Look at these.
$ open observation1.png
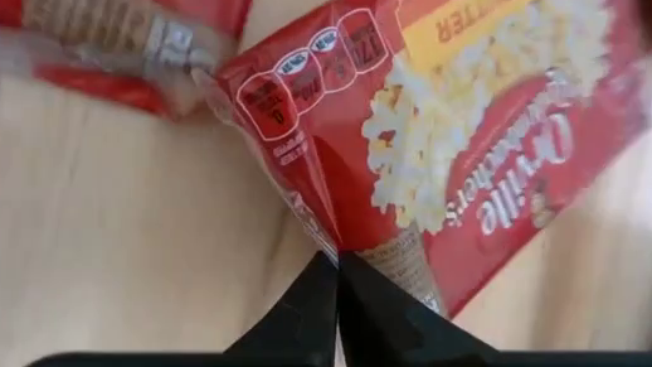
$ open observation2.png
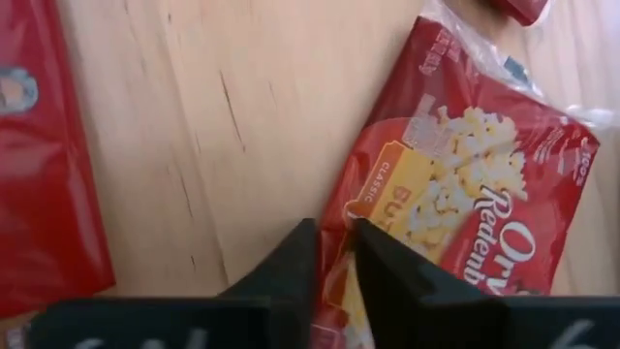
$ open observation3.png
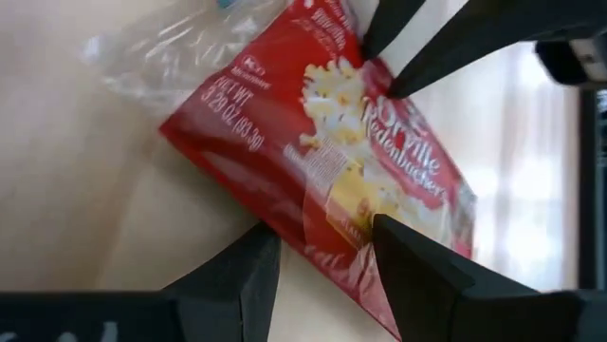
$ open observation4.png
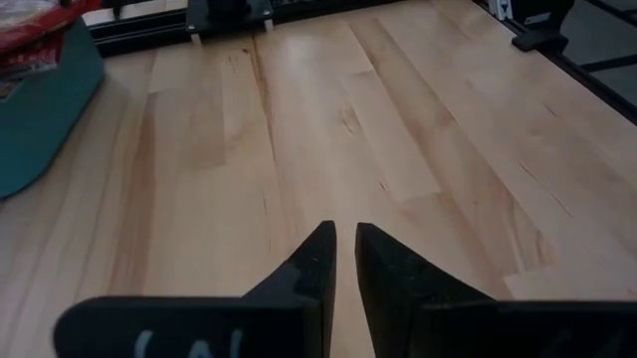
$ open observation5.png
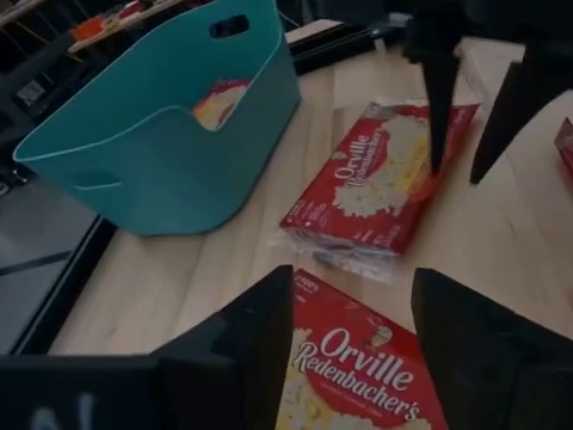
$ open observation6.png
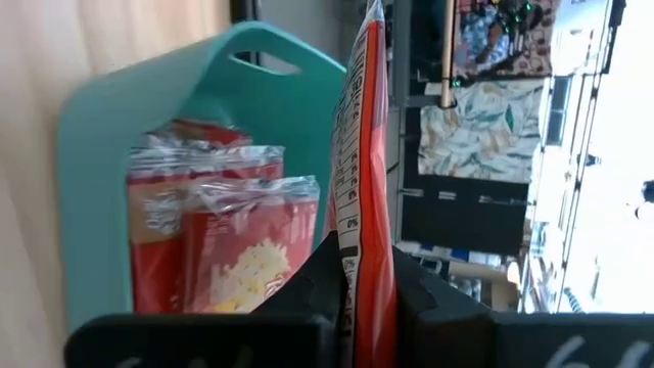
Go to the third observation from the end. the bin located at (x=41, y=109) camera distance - 0.31m.
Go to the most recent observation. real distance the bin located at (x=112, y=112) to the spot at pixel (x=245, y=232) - 0.08m.
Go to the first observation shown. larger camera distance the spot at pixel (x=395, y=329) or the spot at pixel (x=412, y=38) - The spot at pixel (x=412, y=38).
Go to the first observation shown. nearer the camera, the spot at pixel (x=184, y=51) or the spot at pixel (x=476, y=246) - The spot at pixel (x=184, y=51).
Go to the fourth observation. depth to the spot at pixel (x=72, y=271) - 0.25m.
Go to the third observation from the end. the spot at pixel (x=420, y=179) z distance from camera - 0.28m.
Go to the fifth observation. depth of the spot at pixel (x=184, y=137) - 0.29m.
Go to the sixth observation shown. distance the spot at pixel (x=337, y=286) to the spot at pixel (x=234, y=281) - 0.13m.
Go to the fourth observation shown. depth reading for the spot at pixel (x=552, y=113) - 0.32m.
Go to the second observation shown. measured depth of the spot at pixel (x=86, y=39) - 0.08m.
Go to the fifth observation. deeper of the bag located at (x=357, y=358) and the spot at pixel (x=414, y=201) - The spot at pixel (x=414, y=201).
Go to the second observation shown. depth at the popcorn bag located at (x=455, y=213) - 0.11m.
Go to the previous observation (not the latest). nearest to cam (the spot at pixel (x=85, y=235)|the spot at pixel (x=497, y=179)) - The spot at pixel (x=497, y=179).
